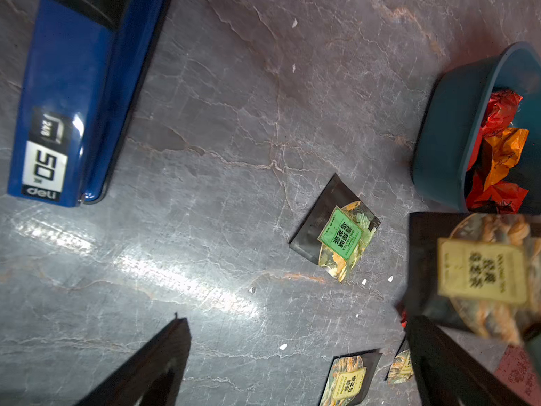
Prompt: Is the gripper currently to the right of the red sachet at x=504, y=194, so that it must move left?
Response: no

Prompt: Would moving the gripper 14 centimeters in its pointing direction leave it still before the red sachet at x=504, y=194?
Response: yes

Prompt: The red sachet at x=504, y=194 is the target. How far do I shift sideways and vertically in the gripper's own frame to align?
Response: right by 28.3 centimeters, down by 5.7 centimeters

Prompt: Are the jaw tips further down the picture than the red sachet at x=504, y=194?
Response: yes

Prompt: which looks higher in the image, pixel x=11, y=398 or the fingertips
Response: the fingertips

